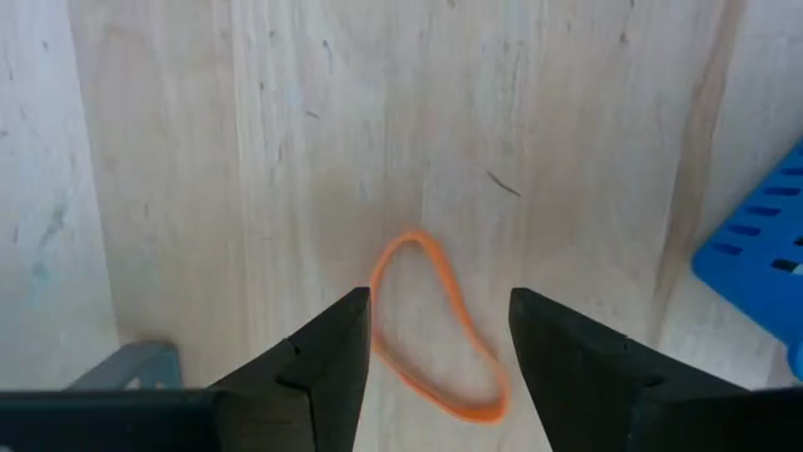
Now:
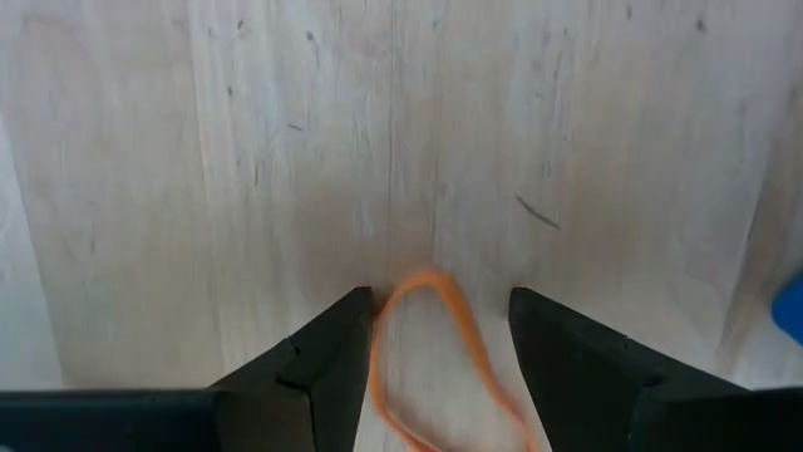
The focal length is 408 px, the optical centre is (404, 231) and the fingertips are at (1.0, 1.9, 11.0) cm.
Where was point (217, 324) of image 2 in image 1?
[244, 277]
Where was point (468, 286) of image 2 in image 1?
[449, 244]
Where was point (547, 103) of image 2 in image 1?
[508, 97]
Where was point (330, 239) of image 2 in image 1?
[338, 205]
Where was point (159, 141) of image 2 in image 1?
[204, 126]
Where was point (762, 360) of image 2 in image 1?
[688, 307]
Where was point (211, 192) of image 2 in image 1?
[244, 168]
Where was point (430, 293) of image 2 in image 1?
[419, 249]
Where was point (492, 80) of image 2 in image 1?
[465, 79]
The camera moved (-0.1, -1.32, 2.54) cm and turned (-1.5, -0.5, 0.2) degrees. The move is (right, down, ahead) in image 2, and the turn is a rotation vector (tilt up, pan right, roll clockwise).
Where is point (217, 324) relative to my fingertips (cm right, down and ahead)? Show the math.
Match in image 1: (244, 277)
Lens distortion: small
With the camera's turn undone = (244, 277) rotated by (1.5, 0.5, -0.2) degrees = (249, 267)
Shift in y = 267 − 324 = -57 px
Pixels from centre = 267 − 231 = 36 px
Depth = (focal length × move down − pixels from centre × move ahead) / shift = (408 × (-1.32) − 36 × 2.54) / (-57) = (-538.56 − 91.44) / (-57) = -630 / (-57) = 11.1 cm
Right of the camera = (x − centre x) × depth / focal length = (217 − 404) × 11.1 / 408 = -5.1 cm
Down from the camera = (y − centre y) × depth / focal length = (324 − 231) × 11.1 / 408 = 2.5 cm
From the fingertips = (right, down, depth) − fingertips = (-5.1, 2.5, 11.1) − (1.0, 1.9, 11.0) = (-6.1, 0.6, 0.1) cm
Between the fingers? no
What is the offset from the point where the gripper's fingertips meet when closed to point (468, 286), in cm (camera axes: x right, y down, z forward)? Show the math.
Match in image 1: (449, 244)
Lens distortion: small
With the camera's turn undone = (449, 244) rotated by (1.5, 0.5, -0.2) degrees = (453, 233)
Shift in y = 233 − 286 = -53 px
Pixels from centre = 233 − 231 = 2 px
Depth = (focal length × move down − pixels from centre × move ahead) / shift = (408 × (-1.32) − 2 × 2.54) / (-53) = (-538.56 − 5.08) / (-53) = -543.64 / (-53) = 10.3 cm
Right of the camera = (x − centre x) × depth / focal length = (468 − 404) × 10.3 / 408 = 1.6 cm
Down from the camera = (y − centre y) × depth / focal length = (286 − 231) × 10.3 / 408 = 1.4 cm
From the fingertips = (right, down, depth) − fingertips = (1.6, 1.4, 10.3) − (1.0, 1.9, 11.0) = (0.6, -0.5, -0.7) cm
Between the fingers? yes
